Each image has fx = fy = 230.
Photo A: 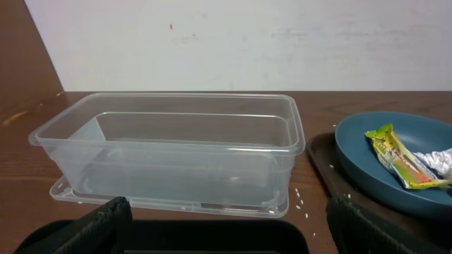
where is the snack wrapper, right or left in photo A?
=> Right.
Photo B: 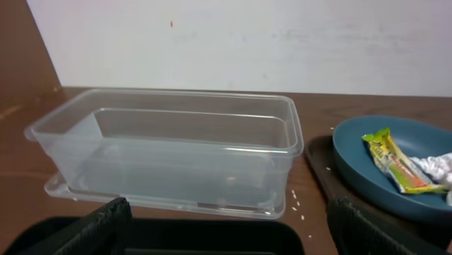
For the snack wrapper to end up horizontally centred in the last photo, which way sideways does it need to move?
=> Left.
